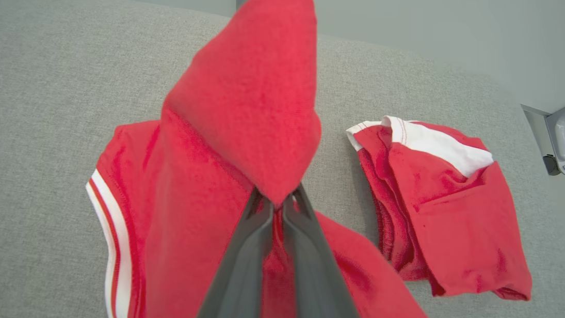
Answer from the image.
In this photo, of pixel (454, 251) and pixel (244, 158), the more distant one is pixel (454, 251).
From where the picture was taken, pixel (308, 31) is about 9.8 centimetres away.
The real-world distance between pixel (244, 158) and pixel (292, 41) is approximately 4.8 centimetres.
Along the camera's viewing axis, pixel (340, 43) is 35.5 centimetres out.
